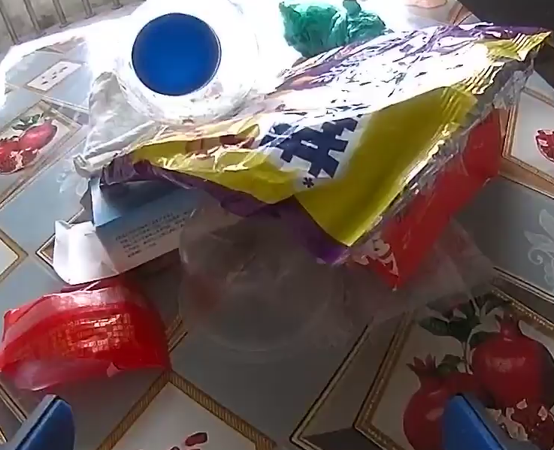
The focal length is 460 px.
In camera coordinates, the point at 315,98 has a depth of 156 millimeters.
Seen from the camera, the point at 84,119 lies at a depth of 388 millimeters.
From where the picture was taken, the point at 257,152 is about 140 millimeters away.
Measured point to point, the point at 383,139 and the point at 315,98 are 43 millimeters apart.
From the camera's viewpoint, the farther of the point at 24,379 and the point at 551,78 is the point at 551,78.
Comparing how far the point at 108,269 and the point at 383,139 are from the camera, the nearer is the point at 383,139.
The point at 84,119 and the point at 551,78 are 1366 millimeters apart.
